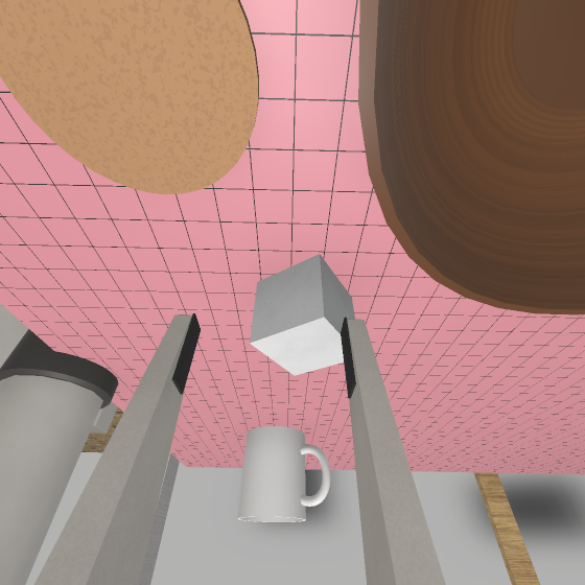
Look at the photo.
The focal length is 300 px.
As the crow flies, the cube located at (301, 317) to the spot at pixel (227, 426) is 0.309m.
Relative to the camera, the spot at pixel (324, 428) is deeper than the spot at pixel (276, 214) by 0.245m.
In the real scene, the coaster located at (136, 85) and the mug located at (278, 475) are separated by 0.379m, point to point.
As for the coaster located at (136, 85) and the cube located at (301, 317), the farther away is the cube.
The z-distance from the camera to the mug located at (278, 475) is 0.348m.
